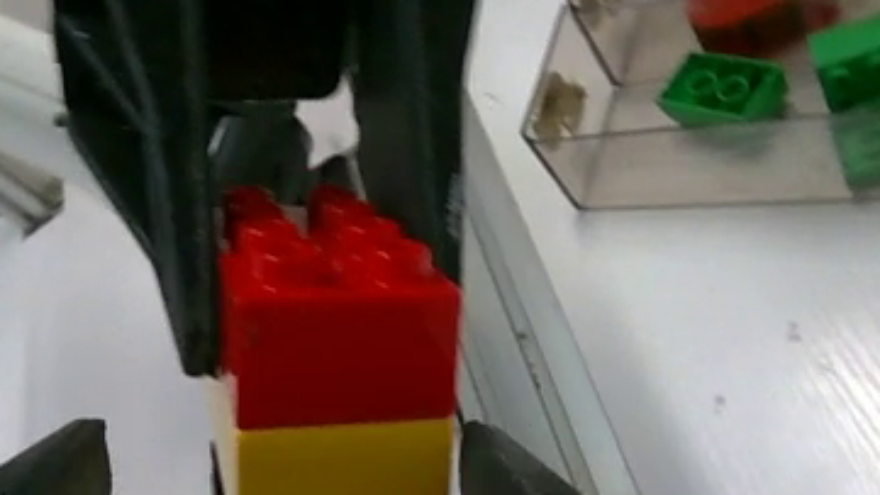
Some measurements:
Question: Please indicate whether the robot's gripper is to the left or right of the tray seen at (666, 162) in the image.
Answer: left

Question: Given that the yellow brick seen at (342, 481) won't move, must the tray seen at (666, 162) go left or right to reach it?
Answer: left

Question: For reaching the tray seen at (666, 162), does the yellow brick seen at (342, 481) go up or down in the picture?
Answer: up

